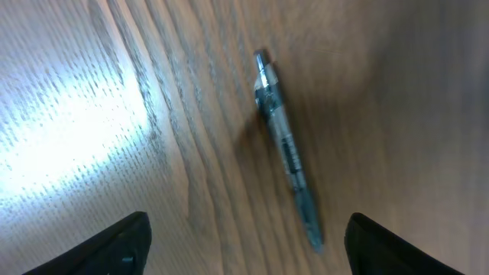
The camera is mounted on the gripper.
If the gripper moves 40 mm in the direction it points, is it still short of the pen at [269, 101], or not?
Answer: yes
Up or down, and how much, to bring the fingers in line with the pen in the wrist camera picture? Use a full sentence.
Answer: The TCP, moving up or down in the tool frame to center on the pen, needs to go 25 mm up.
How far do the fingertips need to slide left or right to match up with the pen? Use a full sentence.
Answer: The lateral move that lines the hand up with the pen is 15 mm to the right.
